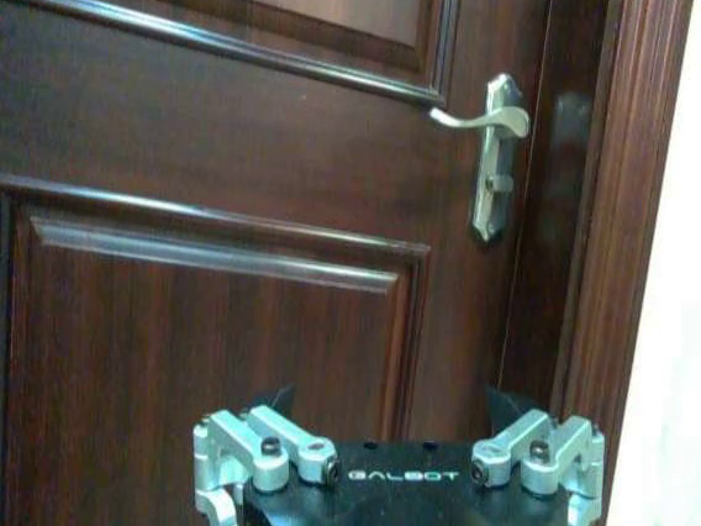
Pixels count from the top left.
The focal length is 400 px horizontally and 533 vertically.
- How far is the spot at pixel [74, 308] beyond the spot at pixel [649, 54] as seen from the camera?
- About 0.06 m.
- I need the actual distance from the spot at pixel [621, 104] to the spot at pixel [58, 504], not the on-screen one.
- About 0.66 m.
- From where the camera is, is the spot at pixel [621, 104] the more distant one compared to the spot at pixel [58, 504]?
- Nope.
- Give me the range from the camera to the spot at pixel [430, 209].
- About 0.46 m.
- need distance the spot at pixel [233, 348] to the spot at pixel [481, 10]
- About 0.40 m.
- camera to the spot at pixel [481, 10] distance pls
- About 0.45 m.
- Roughly how far is the spot at pixel [430, 209] from the spot at pixel [74, 308] in the actual scene?
- About 0.39 m.
